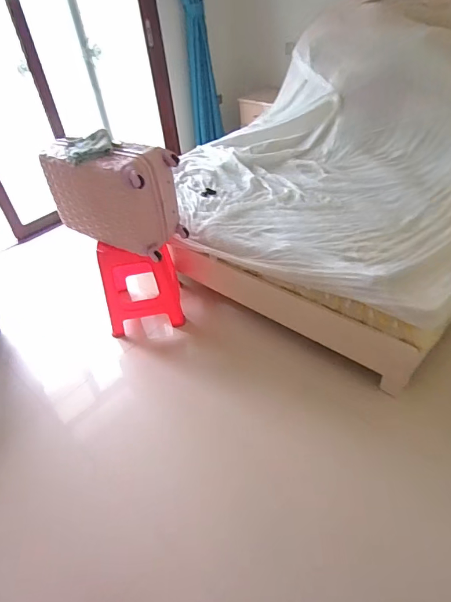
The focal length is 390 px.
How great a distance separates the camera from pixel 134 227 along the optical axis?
5.354 feet

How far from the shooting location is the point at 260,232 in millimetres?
1798

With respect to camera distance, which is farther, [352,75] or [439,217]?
[352,75]

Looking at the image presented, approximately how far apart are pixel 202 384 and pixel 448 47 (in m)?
2.326

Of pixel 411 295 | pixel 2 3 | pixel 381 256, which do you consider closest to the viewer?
pixel 411 295

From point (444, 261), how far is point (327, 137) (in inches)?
51.38

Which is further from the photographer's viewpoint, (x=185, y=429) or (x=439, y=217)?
(x=185, y=429)

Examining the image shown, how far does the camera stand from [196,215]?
1924mm

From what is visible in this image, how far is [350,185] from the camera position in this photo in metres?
2.050

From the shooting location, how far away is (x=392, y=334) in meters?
1.439

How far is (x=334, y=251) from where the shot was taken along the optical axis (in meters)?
1.635

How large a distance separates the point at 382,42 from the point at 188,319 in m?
2.029

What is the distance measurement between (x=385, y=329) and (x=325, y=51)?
1960mm

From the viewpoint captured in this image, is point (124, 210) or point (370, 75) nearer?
point (124, 210)

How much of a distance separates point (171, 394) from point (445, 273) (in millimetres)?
1830

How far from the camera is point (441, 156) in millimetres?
2004

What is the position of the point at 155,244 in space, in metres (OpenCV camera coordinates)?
(-0.301, -0.243, 1.687)

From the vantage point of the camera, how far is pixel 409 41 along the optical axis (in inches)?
89.59

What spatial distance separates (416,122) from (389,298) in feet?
4.803

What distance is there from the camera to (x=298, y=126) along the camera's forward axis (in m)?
2.479

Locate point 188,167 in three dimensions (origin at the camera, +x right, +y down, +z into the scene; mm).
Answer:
(-218, -787, 2316)

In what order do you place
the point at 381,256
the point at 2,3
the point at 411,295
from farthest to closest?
1. the point at 2,3
2. the point at 381,256
3. the point at 411,295

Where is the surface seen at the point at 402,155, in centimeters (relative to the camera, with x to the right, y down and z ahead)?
(96.3, -79.2, 213.7)
